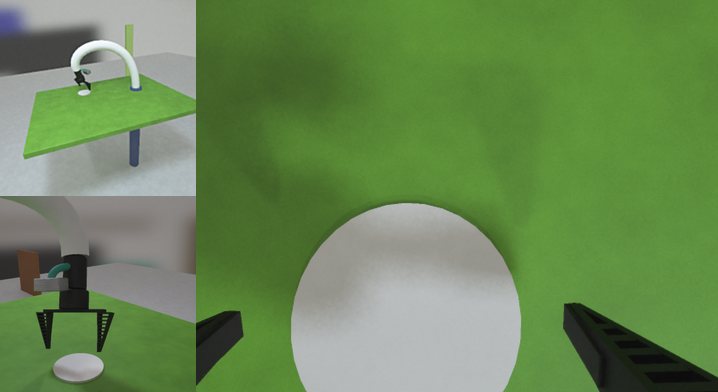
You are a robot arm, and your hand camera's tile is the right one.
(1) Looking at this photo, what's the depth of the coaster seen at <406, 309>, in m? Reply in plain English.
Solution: The coaster seen at <406, 309> appears at a camera distance of 0.145 meters.
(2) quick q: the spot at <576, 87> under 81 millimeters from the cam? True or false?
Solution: false
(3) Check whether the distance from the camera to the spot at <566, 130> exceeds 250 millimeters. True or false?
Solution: false
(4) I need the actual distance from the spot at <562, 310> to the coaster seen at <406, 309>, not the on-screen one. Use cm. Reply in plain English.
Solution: In the real scene, the spot at <562, 310> and the coaster seen at <406, 309> are separated by 6.5 centimeters, point to point.
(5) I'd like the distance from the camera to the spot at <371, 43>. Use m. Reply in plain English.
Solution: Seen from the camera, the spot at <371, 43> lies at a depth of 0.179 meters.
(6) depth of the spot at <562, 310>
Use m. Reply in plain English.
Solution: The distance between the lens and the spot at <562, 310> is 0.143 meters.
